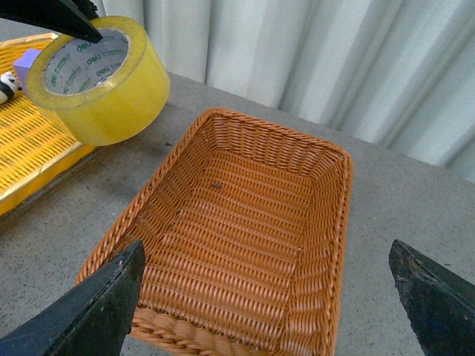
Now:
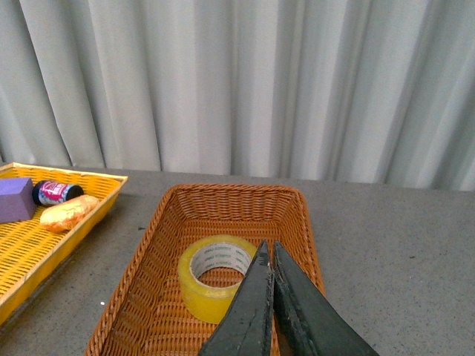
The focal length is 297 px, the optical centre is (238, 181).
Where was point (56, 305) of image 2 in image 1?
[69, 201]
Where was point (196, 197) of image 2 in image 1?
[233, 128]
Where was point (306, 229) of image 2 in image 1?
[344, 204]
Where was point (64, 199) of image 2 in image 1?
hidden
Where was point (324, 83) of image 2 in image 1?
[431, 28]
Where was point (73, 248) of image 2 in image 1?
[95, 146]
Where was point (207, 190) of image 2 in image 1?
[247, 124]
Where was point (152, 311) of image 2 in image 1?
[158, 239]
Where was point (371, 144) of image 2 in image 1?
[453, 122]
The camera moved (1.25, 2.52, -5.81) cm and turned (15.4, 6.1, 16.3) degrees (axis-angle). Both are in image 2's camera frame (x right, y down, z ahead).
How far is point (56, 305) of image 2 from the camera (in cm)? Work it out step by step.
Same point in image 1: (69, 201)
Lens distortion: small
Without the rotation = (69, 201) rotated by (-15.4, -6.1, -16.3) degrees = (35, 349)
Disparity in y = 349 - 305 = 44 px
Pixels from centre = 349 - 181 = 168 px
Depth = (focal length * move down - pixels from centre * move ahead) / disparity = (297 * 2.52 - 168 * (-5.81)) / 44 = (748.44 - (-976.08)) / 44 = 1724.52 / 44 = 39.2 cm
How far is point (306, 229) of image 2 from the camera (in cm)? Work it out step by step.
Same point in image 1: (344, 204)
Lens distortion: small
Without the rotation = (344, 204) rotated by (-15.4, -6.1, -16.3) degrees = (327, 257)
Disparity in y = 257 - 229 = 28 px
Pixels from centre = 257 - 181 = 76 px
Depth = (focal length * move down - pixels from centre * move ahead) / disparity = (297 * 2.52 - 76 * (-5.81)) / 28 = (748.44 - (-441.56)) / 28 = 1190 / 28 = 42.5 cm
